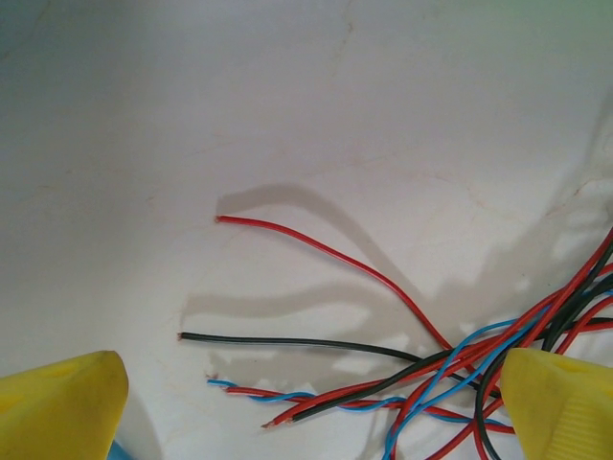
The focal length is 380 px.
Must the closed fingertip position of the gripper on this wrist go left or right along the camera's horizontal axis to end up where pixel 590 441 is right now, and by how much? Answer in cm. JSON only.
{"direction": "right", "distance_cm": 4.9}

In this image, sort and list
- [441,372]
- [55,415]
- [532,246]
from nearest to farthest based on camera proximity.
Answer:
1. [55,415]
2. [441,372]
3. [532,246]

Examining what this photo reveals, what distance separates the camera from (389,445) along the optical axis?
0.573 ft

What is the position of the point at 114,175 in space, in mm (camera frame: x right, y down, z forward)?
(-97, -27, 188)

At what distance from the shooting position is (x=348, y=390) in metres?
0.18

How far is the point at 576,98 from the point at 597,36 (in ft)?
0.14

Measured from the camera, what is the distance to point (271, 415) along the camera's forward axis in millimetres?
176

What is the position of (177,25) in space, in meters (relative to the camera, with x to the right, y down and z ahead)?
(-0.070, -0.111, 0.203)

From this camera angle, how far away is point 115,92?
0.639 feet

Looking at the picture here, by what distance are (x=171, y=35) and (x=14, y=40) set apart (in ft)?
0.26

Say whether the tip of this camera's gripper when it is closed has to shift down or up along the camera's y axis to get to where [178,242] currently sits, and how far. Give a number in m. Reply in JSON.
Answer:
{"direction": "up", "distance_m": 0.028}

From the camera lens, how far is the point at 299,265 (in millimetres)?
188

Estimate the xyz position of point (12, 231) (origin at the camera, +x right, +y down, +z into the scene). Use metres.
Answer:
(-0.142, 0.001, 0.180)

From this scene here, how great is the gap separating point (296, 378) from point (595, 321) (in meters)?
0.16

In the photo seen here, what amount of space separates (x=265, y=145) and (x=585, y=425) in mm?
168

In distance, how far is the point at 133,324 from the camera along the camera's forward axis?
6.99 inches

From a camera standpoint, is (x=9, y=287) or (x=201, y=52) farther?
(x=201, y=52)

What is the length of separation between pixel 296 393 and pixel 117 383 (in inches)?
4.02

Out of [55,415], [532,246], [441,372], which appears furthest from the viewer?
[532,246]

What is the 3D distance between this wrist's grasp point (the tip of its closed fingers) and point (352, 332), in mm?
95

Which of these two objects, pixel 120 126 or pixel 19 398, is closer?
pixel 19 398

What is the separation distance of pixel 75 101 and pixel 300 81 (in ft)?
0.39

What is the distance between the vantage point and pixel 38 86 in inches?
7.58

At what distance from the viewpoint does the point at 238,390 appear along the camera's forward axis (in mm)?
174

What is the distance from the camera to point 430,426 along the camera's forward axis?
0.18 metres

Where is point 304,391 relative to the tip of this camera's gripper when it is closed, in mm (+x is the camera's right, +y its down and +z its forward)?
(-3, 42, 85)
